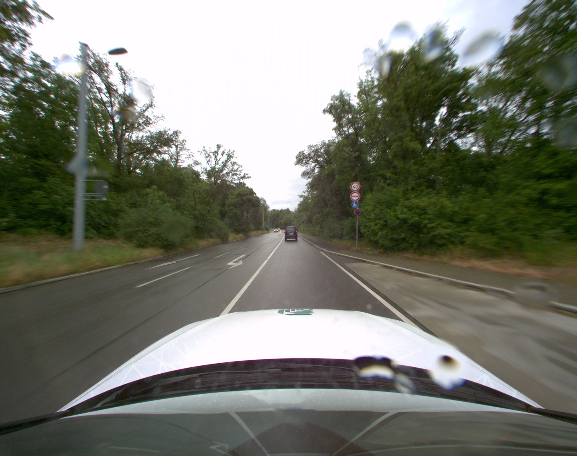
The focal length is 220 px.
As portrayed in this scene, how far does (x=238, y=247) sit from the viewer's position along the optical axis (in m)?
17.7

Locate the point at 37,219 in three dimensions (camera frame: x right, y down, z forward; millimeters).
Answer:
(-16622, -469, 14048)

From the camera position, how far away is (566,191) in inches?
282

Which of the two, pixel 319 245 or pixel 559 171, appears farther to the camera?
pixel 319 245

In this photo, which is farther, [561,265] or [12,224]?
[12,224]

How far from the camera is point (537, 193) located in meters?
7.87

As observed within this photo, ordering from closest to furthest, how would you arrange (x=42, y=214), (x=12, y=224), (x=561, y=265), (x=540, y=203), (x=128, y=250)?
(x=561, y=265) → (x=540, y=203) → (x=128, y=250) → (x=12, y=224) → (x=42, y=214)

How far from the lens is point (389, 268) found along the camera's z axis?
8.05 meters

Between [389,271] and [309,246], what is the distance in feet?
34.4

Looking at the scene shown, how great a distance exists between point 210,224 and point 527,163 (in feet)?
76.0

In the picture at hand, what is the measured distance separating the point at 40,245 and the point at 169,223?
676 centimetres

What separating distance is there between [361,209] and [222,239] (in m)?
15.9

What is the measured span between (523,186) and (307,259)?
9.07 meters

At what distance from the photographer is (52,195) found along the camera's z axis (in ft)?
43.6

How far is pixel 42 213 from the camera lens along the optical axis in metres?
14.1

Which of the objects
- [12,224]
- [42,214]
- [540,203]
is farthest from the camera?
[42,214]

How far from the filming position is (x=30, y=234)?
505 inches

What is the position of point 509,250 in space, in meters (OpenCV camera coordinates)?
(7.94, 0.85, 7.91)

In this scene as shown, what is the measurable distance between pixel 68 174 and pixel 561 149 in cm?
2907

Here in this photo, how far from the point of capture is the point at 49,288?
20.3ft

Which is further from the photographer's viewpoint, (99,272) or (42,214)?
(42,214)

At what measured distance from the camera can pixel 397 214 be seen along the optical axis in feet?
35.2

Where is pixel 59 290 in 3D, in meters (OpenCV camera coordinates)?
(-6.88, 1.84, 6.38)
